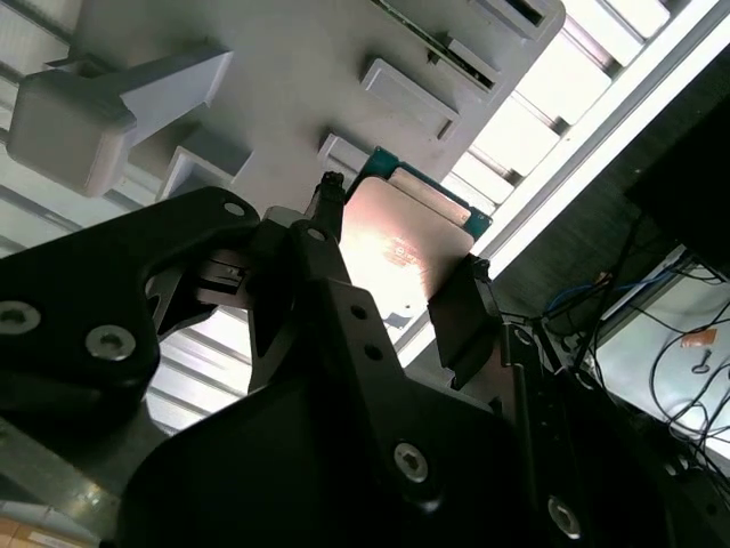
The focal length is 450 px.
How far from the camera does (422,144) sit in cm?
26.9

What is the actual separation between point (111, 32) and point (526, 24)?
0.217 meters

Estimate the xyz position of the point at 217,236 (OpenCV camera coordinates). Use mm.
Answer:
(-31, -8, 97)

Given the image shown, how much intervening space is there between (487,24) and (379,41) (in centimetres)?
5.7

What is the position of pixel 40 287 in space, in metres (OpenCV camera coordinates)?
(-0.047, 0.002, 0.066)

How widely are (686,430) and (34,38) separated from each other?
185.1 cm

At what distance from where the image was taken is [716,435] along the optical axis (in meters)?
1.463

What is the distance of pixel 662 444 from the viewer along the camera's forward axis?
1548 millimetres

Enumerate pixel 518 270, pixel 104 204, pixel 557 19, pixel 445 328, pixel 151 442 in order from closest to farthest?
pixel 151 442, pixel 445 328, pixel 557 19, pixel 104 204, pixel 518 270

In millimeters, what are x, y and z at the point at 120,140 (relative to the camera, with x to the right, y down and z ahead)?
(-73, -40, 136)

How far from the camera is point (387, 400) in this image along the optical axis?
2.76 inches

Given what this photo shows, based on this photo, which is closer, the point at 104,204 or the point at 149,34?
the point at 149,34

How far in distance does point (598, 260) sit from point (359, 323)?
1383 millimetres

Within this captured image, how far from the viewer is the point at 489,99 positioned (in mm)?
255

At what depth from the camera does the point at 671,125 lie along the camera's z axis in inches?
42.36

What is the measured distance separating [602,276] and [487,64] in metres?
1.230

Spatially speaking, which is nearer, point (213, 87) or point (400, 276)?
point (400, 276)

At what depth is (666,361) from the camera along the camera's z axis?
1291 millimetres

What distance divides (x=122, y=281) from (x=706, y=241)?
3.631 ft

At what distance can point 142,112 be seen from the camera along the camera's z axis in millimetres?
166

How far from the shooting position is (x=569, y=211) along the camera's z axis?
3.970ft

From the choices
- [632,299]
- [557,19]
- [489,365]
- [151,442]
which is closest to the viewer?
[151,442]

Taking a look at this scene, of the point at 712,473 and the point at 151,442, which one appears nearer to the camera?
the point at 151,442
